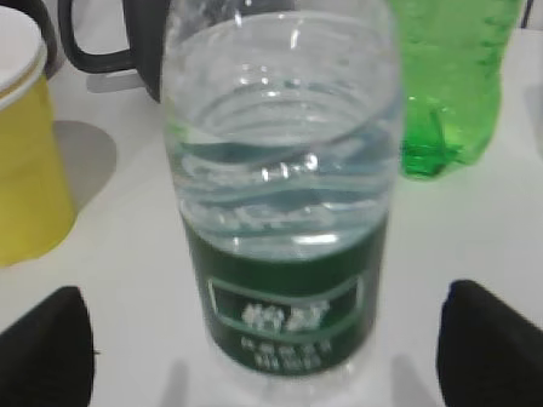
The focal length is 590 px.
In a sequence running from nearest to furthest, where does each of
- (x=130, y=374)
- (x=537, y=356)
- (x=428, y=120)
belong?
(x=537, y=356)
(x=130, y=374)
(x=428, y=120)

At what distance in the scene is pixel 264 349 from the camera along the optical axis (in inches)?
5.52

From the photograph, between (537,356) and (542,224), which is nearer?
(537,356)

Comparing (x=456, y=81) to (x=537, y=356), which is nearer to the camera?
(x=537, y=356)

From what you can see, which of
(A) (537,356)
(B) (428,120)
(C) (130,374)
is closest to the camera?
(A) (537,356)

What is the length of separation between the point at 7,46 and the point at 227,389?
14.7cm

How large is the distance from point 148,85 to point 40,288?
0.12m

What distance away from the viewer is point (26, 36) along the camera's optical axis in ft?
0.72

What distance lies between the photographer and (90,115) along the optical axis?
0.962 ft

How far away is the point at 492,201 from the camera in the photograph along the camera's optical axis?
234 mm

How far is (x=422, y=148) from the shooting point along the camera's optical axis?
25.0cm

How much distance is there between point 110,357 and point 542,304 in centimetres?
14.5

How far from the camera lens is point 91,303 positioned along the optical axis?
213 mm

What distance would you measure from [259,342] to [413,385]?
0.07 metres

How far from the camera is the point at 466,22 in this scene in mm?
214

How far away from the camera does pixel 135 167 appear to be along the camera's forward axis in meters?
0.26

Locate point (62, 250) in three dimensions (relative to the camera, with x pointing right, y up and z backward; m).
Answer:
(-0.081, -0.018, -0.233)

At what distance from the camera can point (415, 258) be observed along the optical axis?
0.708ft

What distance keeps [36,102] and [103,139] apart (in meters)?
0.07

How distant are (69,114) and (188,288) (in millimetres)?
132

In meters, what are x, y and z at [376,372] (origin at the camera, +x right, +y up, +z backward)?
(0.033, -0.053, -0.186)

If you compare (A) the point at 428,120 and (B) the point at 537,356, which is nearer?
(B) the point at 537,356

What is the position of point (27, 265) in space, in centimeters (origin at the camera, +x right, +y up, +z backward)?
(-9.4, -2.4, -23.0)
